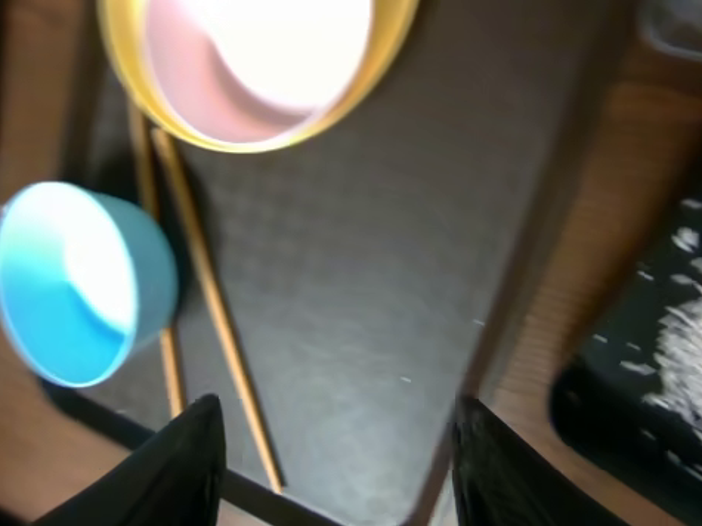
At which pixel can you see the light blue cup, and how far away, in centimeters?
[71, 285], 32.8 centimeters

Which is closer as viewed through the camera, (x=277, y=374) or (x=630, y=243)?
(x=630, y=243)

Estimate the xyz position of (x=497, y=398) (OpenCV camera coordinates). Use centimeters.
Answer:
(7.8, 7.3, 26.1)

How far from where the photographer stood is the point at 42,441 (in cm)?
36.0

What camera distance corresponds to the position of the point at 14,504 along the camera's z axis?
0.377 m

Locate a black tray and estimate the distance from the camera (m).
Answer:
(618, 411), 0.246 m

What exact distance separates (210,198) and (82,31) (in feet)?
0.470

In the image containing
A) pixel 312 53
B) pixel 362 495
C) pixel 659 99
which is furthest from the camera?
pixel 362 495

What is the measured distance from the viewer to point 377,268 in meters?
0.270

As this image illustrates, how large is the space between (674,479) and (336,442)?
17.6cm

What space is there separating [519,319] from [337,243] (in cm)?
10.6

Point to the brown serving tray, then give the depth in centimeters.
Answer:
(426, 250), 26.2 centimeters

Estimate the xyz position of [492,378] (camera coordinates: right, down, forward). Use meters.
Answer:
(0.076, 0.062, 0.260)

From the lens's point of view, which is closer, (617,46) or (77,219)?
(617,46)

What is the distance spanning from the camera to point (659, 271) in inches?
9.18

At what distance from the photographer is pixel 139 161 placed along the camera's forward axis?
0.300 m

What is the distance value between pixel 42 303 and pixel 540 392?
309mm

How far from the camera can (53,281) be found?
317mm

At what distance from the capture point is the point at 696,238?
0.228 metres

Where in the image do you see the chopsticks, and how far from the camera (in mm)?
(212, 299), 298 mm

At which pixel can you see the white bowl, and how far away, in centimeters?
[263, 50], 26.8 centimeters

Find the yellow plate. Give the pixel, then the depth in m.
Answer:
[130, 71], 0.278 m

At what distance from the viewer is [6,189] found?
1.110 ft
